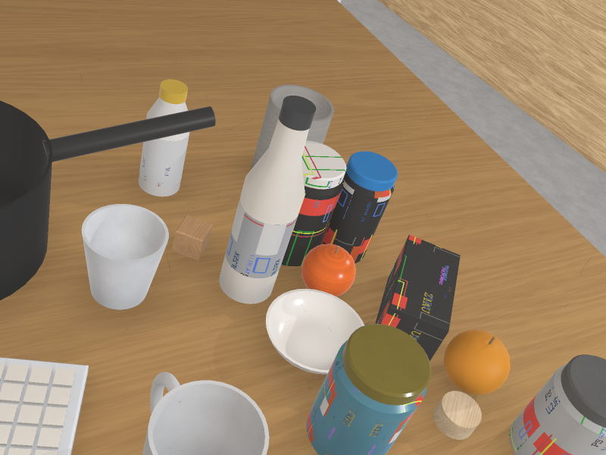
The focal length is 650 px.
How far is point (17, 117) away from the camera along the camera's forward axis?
2.147 feet

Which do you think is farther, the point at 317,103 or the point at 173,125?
the point at 317,103

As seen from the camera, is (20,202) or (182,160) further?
(182,160)

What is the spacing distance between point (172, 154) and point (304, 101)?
0.230m

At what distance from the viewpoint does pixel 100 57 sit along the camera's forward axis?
0.987m

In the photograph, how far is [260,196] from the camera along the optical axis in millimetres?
606

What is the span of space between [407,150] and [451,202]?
0.126 m

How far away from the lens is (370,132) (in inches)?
40.67

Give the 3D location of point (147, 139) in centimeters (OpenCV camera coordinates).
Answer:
(-16.0, -9.0, 66.7)

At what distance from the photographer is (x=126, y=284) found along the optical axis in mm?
614

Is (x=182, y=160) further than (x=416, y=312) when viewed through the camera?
Yes

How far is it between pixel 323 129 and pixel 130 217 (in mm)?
278

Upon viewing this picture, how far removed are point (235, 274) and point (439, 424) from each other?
25.3 cm

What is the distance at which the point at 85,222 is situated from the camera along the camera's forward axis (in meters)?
0.608

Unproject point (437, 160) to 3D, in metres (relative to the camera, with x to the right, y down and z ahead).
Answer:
(0.212, -0.106, 1.024)

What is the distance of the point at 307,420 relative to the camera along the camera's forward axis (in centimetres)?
59.4

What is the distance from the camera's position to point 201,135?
0.904m
